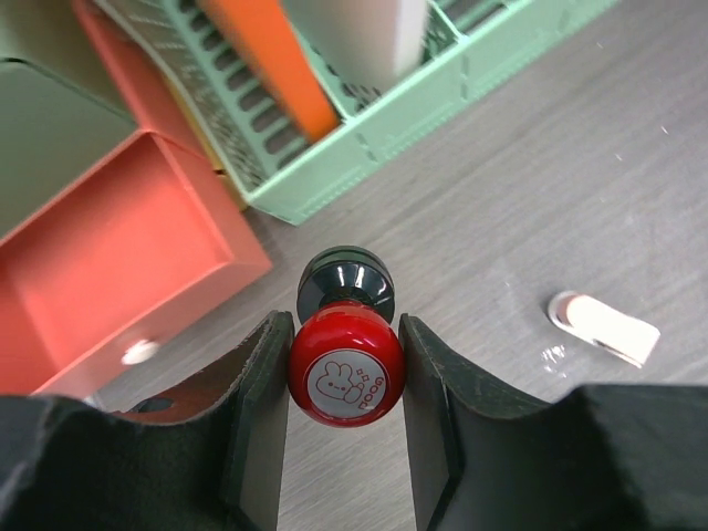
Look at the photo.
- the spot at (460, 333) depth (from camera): 33 centimetres
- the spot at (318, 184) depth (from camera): 31 centimetres
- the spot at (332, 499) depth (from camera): 34 centimetres
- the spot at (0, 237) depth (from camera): 23 centimetres
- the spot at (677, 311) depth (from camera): 29 centimetres
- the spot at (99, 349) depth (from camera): 23 centimetres
